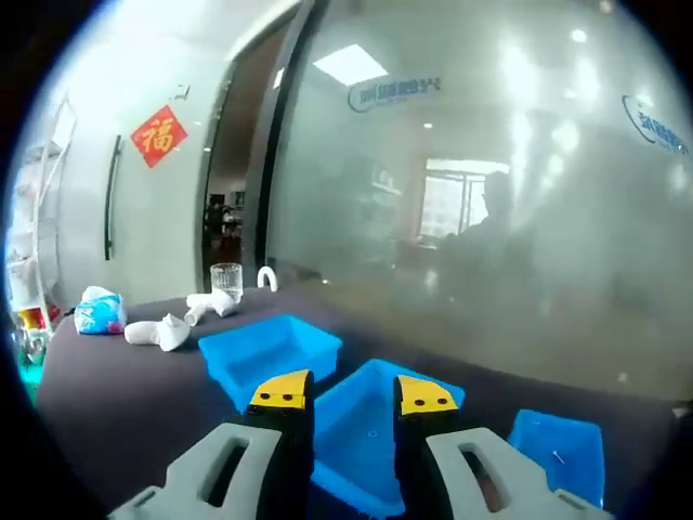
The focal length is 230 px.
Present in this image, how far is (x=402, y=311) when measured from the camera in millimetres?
450

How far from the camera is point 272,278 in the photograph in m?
0.62

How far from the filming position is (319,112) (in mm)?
524

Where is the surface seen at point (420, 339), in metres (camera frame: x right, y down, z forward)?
(0.122, 0.144, 0.430)

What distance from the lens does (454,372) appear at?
0.32 m

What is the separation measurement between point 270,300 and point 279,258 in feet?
0.59

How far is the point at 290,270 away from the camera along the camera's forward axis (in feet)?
2.14

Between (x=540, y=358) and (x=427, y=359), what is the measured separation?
21.6 centimetres

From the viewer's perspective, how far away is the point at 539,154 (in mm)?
255

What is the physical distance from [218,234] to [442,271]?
4.730 ft

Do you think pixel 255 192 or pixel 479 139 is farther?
pixel 255 192

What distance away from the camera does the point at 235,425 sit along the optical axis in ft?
0.18

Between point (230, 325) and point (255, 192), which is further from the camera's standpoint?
point (255, 192)

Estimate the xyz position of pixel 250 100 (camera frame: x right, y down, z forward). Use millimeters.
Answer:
(-596, -917, 906)

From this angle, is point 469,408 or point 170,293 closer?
point 469,408

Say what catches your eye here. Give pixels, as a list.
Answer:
- blue tissue pack [99, 312]
- clear glass [225, 280]

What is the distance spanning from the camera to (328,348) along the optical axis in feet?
0.91

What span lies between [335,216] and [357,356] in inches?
12.68
